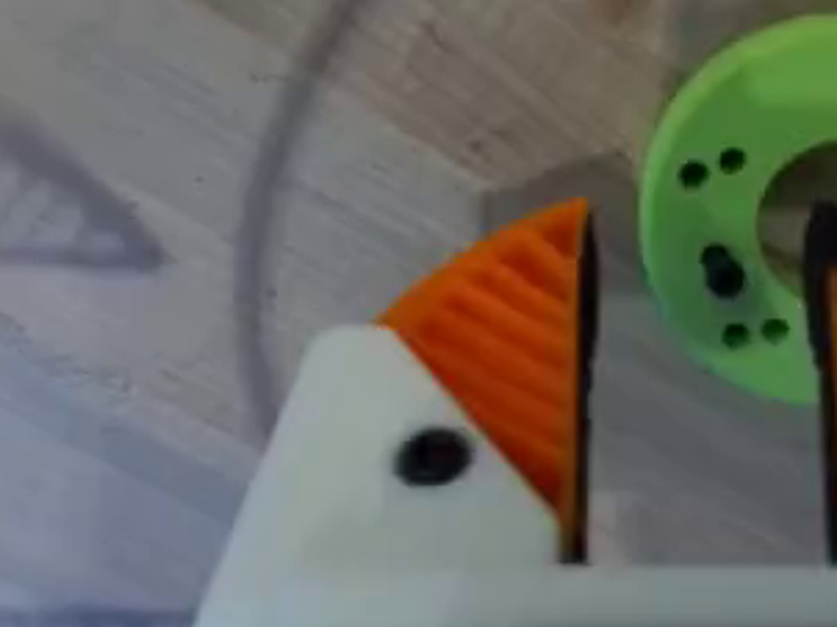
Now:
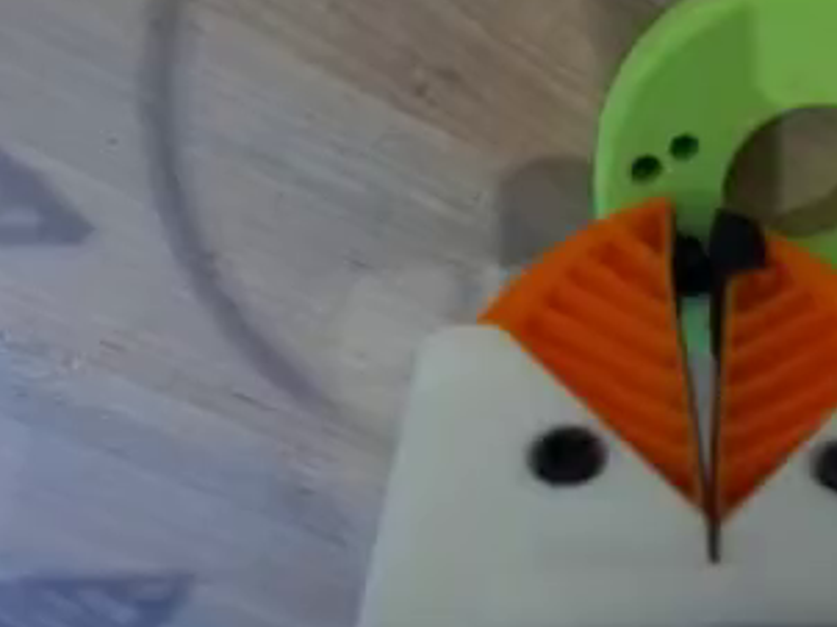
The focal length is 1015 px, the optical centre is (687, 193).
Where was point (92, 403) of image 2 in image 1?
[143, 431]
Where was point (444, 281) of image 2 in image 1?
hidden
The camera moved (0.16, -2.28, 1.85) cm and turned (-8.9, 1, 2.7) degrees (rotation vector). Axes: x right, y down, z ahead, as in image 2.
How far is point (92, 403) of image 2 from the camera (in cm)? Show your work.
Match in image 1: (143, 431)
Lens distortion: small
Corrected for the turn = (143, 431) rotated by (8.9, -1, -2.7) degrees = (142, 296)
Shift in y = 296 - 403 = -107 px
Pixels from centre = 296 - 193 = 103 px
Depth = (focal length × move down - pixels from centre × move ahead) / shift = (1015 × (-2.28) - 103 × 1.85) / (-107) = (-2314.2 - 190.55) / (-107) = -2504.75 / (-107) = 23.4 cm
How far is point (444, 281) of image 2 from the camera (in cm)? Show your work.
Match in image 1: hidden, so can't triangulate
Depth by eye ≈ 22.5 cm
